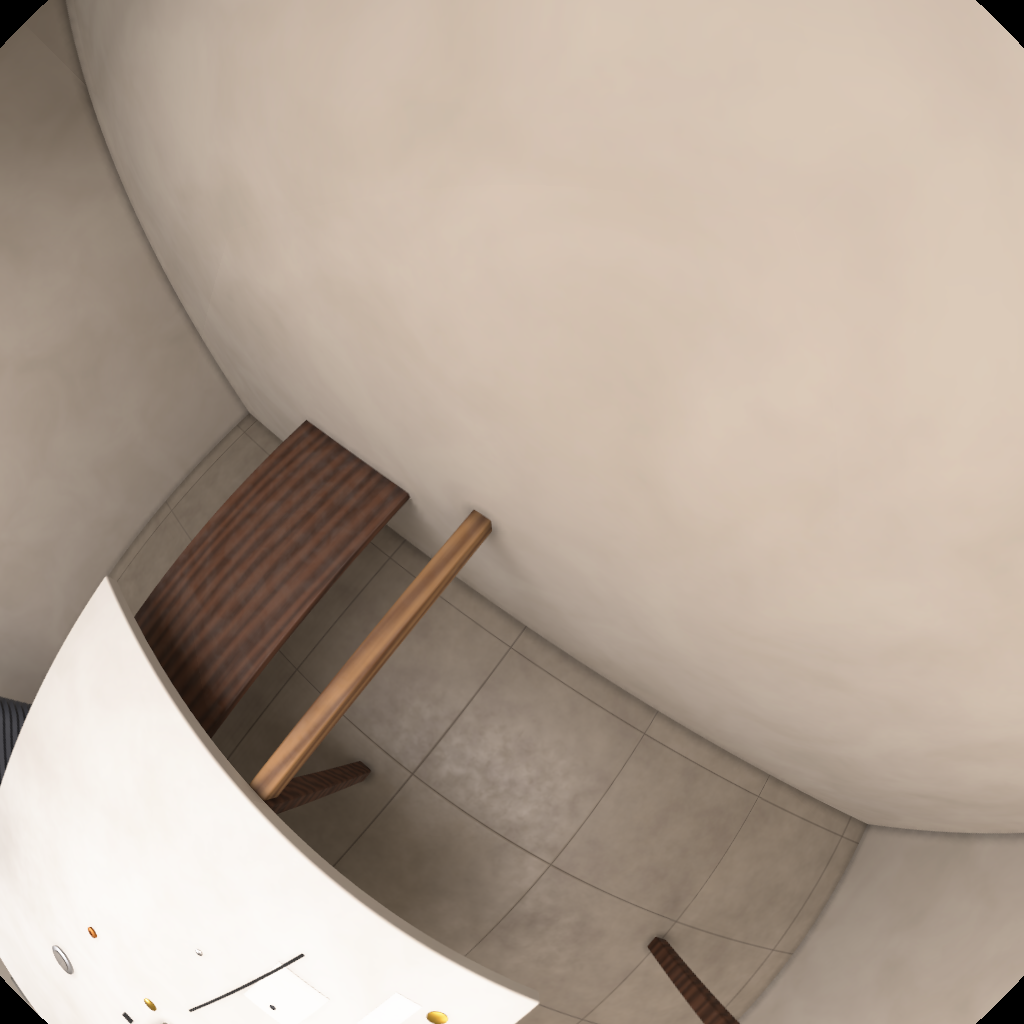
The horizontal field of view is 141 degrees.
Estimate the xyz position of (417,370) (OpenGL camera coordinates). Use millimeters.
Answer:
(-146, 219, -608)

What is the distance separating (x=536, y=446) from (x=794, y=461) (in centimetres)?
34.3

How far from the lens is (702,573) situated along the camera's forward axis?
1.803 ft

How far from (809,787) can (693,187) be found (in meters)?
1.83

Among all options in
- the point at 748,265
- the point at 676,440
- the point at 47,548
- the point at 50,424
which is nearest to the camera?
the point at 748,265

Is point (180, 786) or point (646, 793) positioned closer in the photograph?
point (180, 786)

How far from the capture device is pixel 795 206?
0.17m

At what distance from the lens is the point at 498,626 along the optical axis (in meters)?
1.51

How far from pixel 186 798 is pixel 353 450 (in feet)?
3.38

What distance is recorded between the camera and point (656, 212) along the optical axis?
0.23 m

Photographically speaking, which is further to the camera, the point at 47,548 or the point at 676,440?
the point at 47,548

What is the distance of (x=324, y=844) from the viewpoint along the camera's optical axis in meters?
1.08

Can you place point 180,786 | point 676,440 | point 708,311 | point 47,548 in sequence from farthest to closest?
point 47,548, point 180,786, point 676,440, point 708,311

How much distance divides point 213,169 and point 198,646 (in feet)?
3.82

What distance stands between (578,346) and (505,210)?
0.15 metres

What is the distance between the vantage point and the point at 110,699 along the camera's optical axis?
601mm

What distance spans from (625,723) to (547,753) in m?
0.30

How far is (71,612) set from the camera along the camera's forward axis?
131.4cm

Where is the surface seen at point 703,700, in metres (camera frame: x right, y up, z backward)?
(0.521, -0.513, -0.971)

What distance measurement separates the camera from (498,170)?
27.0 cm

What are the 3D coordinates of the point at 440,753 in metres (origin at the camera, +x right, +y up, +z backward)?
(-0.252, -0.853, -1.287)

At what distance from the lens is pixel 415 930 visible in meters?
0.48

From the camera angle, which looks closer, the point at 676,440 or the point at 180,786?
the point at 676,440
